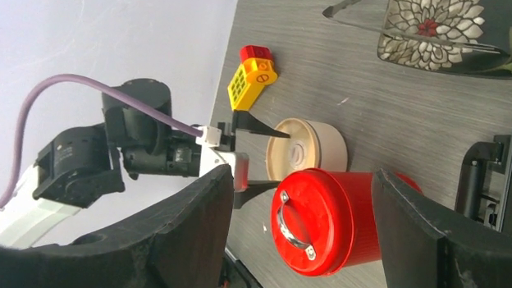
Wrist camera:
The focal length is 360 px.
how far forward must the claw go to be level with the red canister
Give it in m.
0.068 m

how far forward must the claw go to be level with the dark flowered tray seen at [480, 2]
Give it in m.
0.281 m

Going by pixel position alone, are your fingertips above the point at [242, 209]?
Yes

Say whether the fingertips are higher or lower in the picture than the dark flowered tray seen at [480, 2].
Lower

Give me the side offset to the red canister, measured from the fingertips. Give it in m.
Right by 0.018 m

